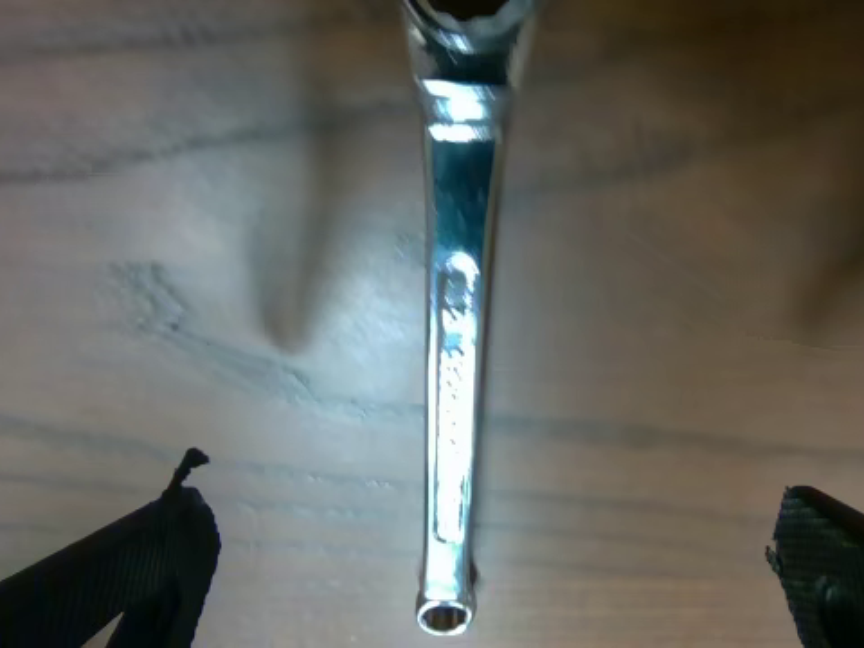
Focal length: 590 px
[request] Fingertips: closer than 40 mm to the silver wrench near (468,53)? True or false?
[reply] False.
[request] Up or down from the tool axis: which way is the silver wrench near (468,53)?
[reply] Up.
